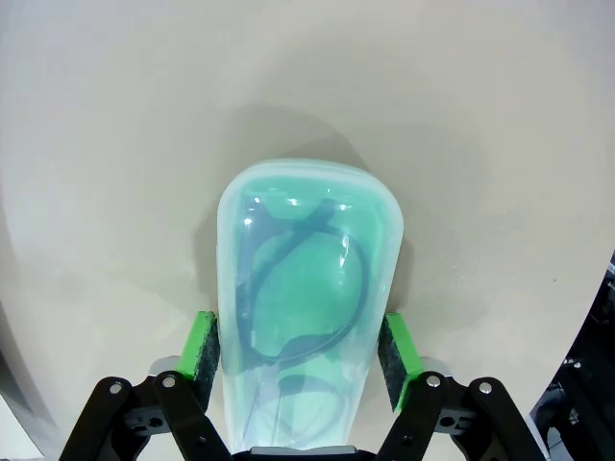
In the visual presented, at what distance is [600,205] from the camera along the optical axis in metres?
0.12

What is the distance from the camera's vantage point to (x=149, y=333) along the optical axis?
6.41 inches

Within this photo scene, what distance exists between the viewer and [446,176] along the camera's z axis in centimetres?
12.5

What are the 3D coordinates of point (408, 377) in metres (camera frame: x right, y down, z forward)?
(0.032, 0.044, 0.101)

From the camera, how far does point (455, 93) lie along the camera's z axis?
112 mm

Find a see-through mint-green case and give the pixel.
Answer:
(307, 240)

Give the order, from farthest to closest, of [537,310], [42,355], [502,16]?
[42,355] > [537,310] > [502,16]

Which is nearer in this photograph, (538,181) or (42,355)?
(538,181)

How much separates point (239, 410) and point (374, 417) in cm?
8.5

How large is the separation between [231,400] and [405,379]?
83mm

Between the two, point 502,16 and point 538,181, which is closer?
point 502,16

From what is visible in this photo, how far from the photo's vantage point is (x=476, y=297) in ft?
0.48

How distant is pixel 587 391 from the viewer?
2.805 feet

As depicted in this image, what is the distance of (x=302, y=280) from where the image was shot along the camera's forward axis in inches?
4.76

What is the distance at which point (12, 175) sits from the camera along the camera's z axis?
12.9 cm

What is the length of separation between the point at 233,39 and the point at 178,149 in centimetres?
4.6

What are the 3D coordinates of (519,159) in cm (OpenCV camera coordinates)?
(8.6, -3.1, 12.0)

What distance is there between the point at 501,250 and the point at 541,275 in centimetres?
3.1
